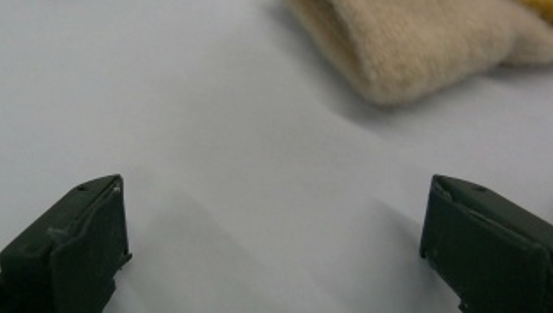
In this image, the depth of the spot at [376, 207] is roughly 0.116 m.
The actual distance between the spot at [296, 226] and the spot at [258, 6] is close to 0.094 m.
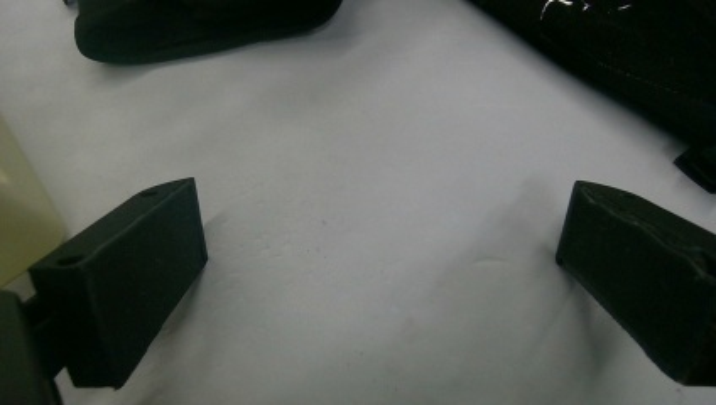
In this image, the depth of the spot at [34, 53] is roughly 0.123 m.
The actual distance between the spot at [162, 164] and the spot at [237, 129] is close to 0.024 m.
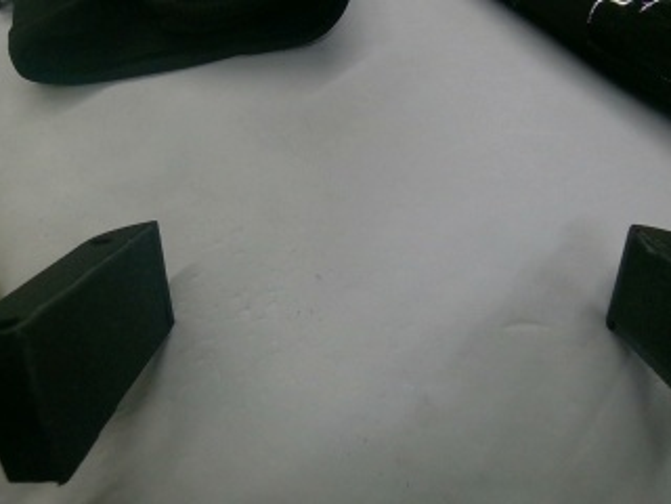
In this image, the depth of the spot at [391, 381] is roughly 0.091 m.
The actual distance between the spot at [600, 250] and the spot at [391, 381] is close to 0.058 m.
